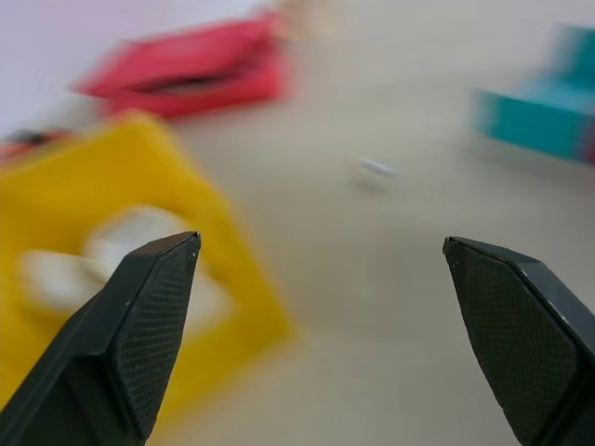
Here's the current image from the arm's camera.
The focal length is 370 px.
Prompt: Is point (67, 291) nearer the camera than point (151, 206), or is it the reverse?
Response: Point (67, 291).

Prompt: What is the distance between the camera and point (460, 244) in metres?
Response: ~0.093 m.

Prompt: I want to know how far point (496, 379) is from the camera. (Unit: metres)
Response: ~0.074 m.

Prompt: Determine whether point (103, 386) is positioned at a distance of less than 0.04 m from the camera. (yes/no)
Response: No.

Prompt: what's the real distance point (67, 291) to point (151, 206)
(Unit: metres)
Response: ~0.079 m.

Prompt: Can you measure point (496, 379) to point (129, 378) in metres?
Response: ~0.070 m.

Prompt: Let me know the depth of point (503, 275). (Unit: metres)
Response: ~0.074 m.

